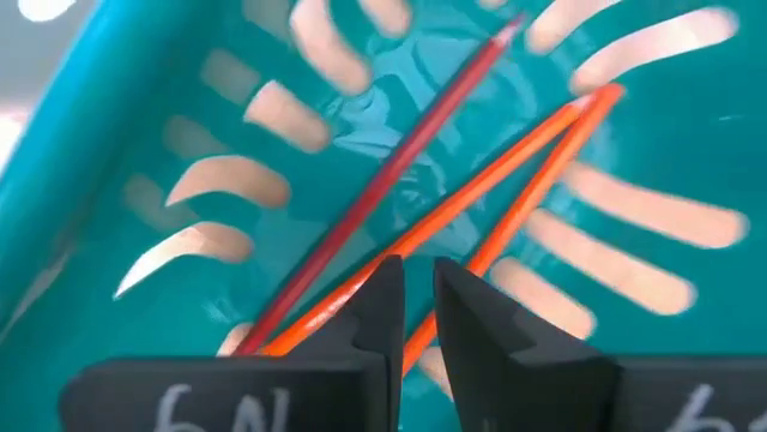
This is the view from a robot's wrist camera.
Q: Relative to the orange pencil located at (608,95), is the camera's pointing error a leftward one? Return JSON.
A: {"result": "yes"}
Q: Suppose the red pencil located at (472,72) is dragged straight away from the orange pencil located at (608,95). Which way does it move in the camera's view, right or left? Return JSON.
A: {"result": "left"}
